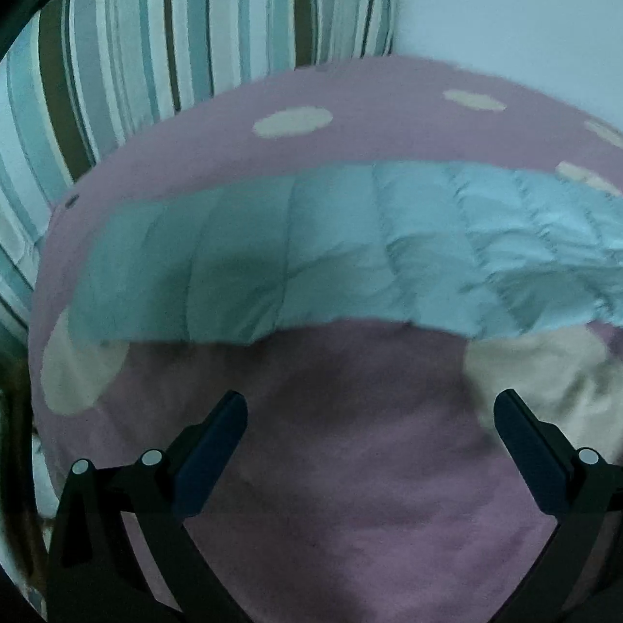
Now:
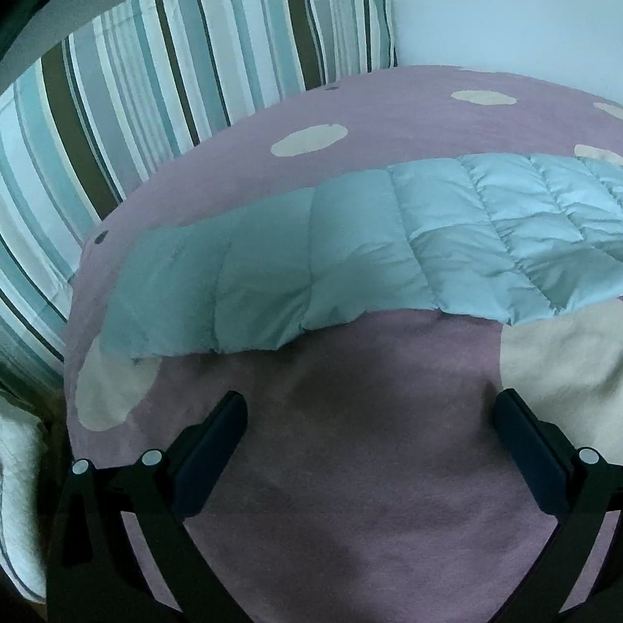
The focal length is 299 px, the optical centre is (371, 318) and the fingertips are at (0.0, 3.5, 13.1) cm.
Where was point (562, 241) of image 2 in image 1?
[534, 261]
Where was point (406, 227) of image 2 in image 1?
[385, 231]
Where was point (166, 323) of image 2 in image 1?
[137, 306]
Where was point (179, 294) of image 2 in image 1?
[151, 276]
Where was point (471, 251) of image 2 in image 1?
[445, 262]
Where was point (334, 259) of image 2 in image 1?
[310, 256]
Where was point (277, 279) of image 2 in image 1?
[252, 271]
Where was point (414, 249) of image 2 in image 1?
[390, 254]
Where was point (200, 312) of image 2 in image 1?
[172, 298]
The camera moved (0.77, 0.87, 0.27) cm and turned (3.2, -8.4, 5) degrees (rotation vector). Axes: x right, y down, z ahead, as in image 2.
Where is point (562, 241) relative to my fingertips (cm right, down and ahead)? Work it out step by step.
Match in image 1: (534, 261)
Lens distortion: too large to triangulate
Depth ≈ 14.0 cm
Right of the camera ≈ 10.8 cm
Down from the camera ≈ -4.4 cm
From the fingertips = (right, down, depth) − fingertips = (10.8, -4.4, 14.0) − (0.0, 3.5, 13.1) = (10.8, -7.9, 0.9) cm
Between the fingers? no
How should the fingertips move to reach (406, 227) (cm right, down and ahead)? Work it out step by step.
Match in image 1: (385, 231)
Lens distortion: small
Without the rotation = (385, 231) rotated by (-3.2, 8.4, -5) degrees = (422, 245)
Disparity in y = 245 − 227 = 18 px
Pixels from centre = 245 − 318 = -73 px
Depth = (focal length × move down − pixels from centre × move ahead) ÷ disparity = (299 × 0.87 − (-73) × 0.27) ÷ 18 = (260.13 − (-19.71)) ÷ 18 = 279.84 ÷ 18 = 15.5 cm
Right of the camera ≈ 1.9 cm
Down from the camera ≈ -4.9 cm
From the fingertips = (right, down, depth) − fingertips = (1.9, -4.9, 15.5) − (0.0, 3.5, 13.1) = (1.9, -8.4, 2.4) cm
Between the fingers? no
